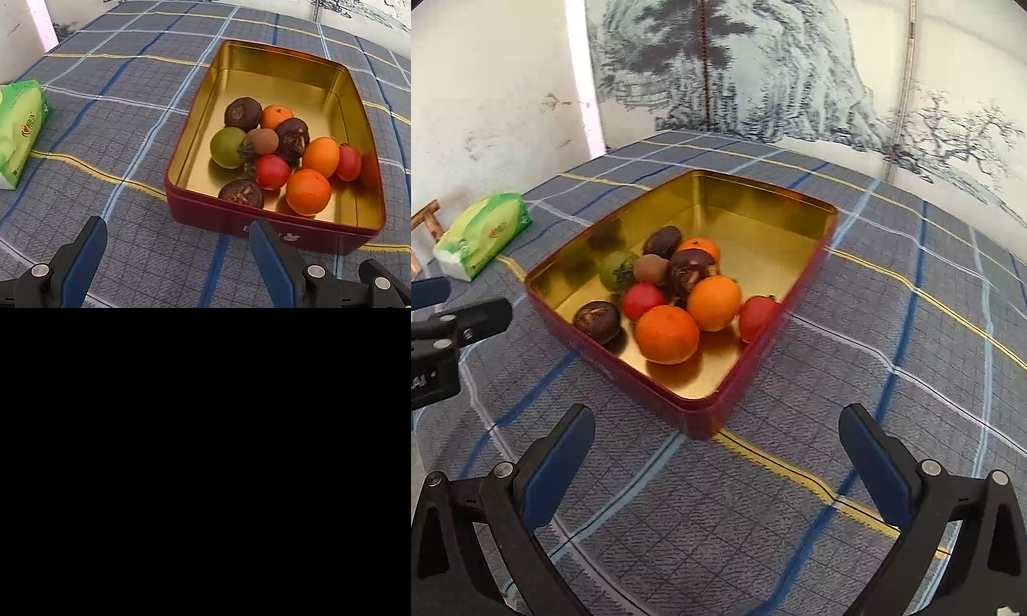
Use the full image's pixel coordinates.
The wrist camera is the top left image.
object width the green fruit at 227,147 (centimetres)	2.7
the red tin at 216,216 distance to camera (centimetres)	17.1
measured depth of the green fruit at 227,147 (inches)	8.3
